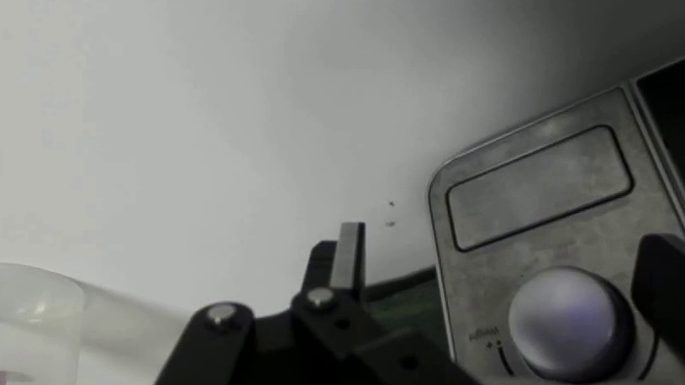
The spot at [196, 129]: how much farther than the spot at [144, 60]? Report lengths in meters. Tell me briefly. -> The gap is 0.028 meters.
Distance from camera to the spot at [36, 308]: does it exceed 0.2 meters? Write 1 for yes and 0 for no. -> 1
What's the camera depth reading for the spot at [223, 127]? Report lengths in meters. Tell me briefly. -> 0.213 meters.
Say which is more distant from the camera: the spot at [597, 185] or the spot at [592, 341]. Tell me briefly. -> The spot at [597, 185] is further.
